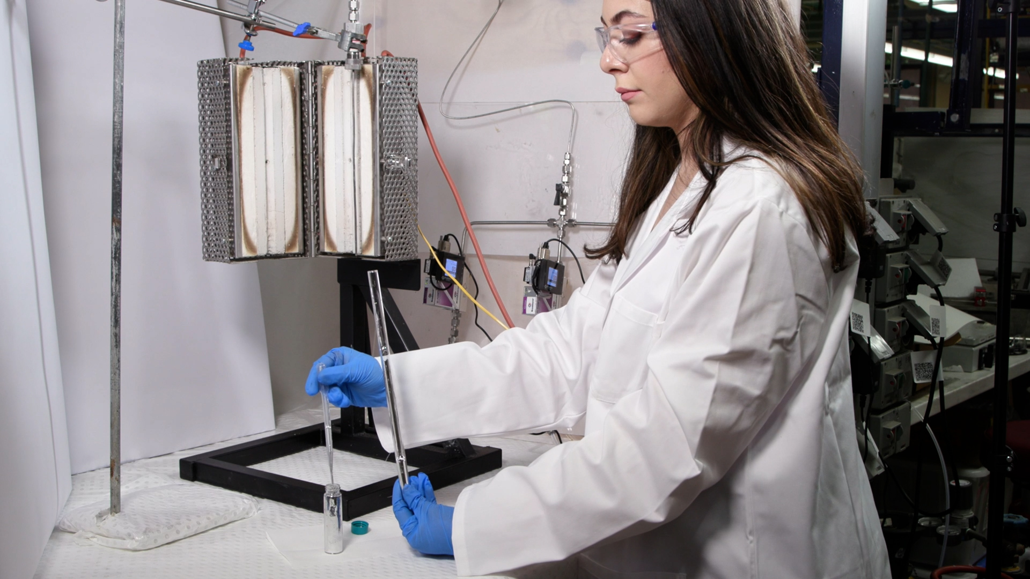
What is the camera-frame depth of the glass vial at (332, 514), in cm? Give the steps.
Edges: (331, 483), (333, 553)
Actual span across the view ≈ 9.2 cm
Span in the image = √((333 - 331)² + (553 - 483)²) = 70 px
Focal length ≈ 810 px
Distance = focal length × actual span / span in the image = 810 × 9.2 / 70 = 106.5 cm
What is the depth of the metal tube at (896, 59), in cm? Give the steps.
Edges: (898, 22), (895, 107)
Actual span across the view ≈ 26.4 cm
Span in the image = √((898 - 895)² + (107 - 22)²) = 85 px
Distance = focal length × actual span / span in the image = 810 × 26.4 / 85 = 251.6 cm
